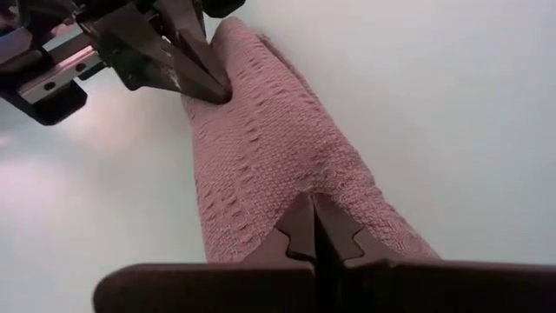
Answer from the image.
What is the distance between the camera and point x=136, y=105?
21.9 centimeters
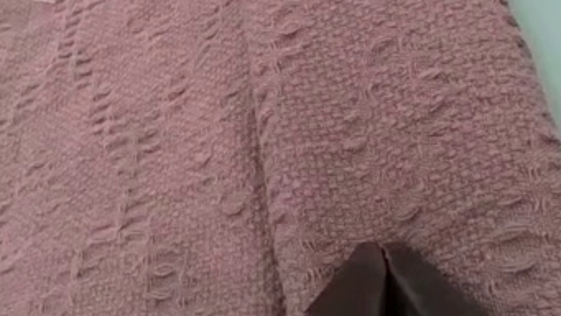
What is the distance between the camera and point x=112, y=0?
20.2 centimeters
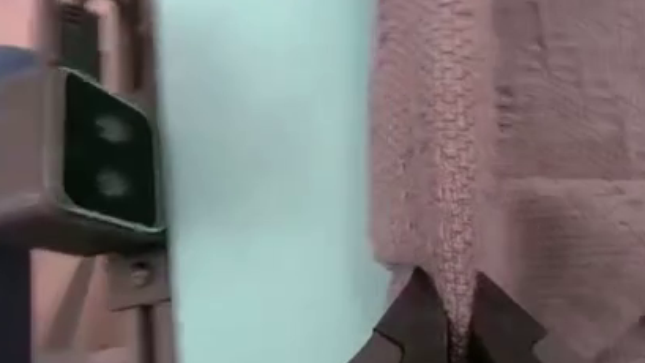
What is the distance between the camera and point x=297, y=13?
18.9 centimeters
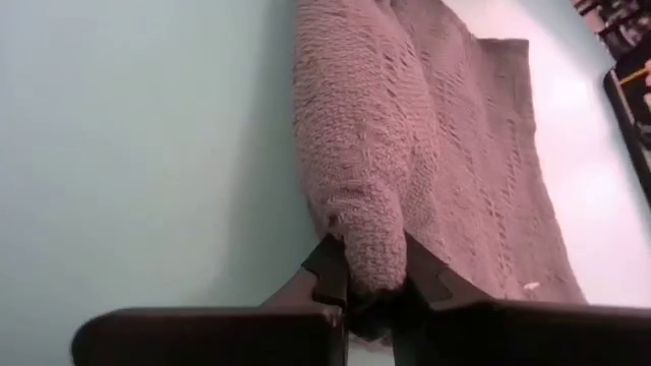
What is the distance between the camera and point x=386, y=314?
8.3 centimeters
